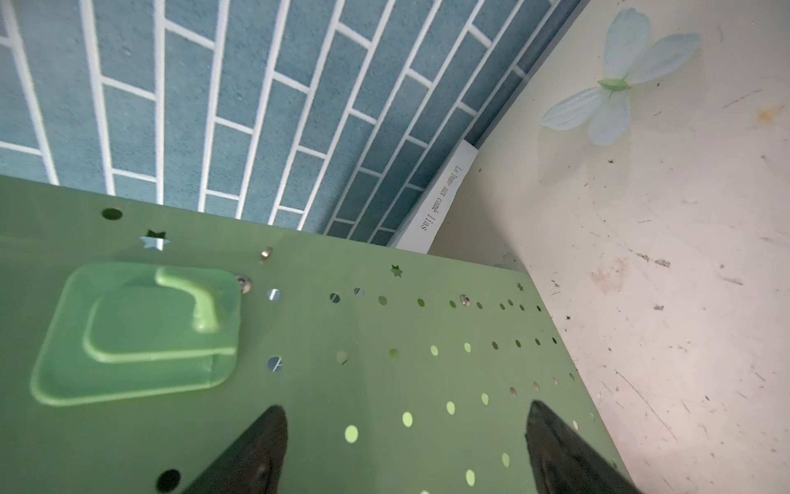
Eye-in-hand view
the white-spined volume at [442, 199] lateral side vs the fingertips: right
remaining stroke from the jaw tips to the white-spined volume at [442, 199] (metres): 0.28
